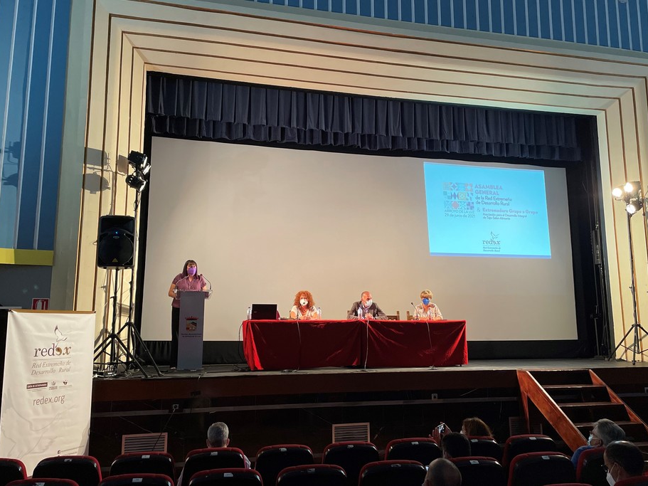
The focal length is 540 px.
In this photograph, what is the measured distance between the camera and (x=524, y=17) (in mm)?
7197

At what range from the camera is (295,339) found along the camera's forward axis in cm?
585

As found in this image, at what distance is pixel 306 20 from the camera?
21.2ft

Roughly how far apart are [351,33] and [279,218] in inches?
112

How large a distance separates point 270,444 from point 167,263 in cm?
324

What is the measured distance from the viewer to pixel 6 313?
4.47m

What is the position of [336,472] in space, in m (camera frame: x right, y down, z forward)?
(0.06, 1.12, 2.63)

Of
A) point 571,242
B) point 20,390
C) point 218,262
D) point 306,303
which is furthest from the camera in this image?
point 571,242

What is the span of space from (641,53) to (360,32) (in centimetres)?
411

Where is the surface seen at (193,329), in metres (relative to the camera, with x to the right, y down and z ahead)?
(-1.36, 0.90, 5.62)

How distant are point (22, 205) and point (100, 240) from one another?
113cm

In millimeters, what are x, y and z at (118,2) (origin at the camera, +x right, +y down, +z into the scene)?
(-2329, -2724, 6120)

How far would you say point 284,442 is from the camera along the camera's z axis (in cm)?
548

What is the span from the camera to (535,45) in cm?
710

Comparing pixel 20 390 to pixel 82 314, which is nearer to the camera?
pixel 20 390

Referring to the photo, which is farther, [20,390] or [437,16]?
[437,16]

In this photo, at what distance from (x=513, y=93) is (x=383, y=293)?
3.51 meters

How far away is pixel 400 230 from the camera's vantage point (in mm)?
8501

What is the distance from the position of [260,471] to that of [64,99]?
465 cm

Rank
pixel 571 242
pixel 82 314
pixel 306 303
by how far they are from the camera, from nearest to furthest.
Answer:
pixel 82 314 < pixel 306 303 < pixel 571 242

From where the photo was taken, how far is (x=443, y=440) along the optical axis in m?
3.17

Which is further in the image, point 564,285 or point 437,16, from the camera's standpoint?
point 564,285

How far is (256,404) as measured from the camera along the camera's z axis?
5.50 m
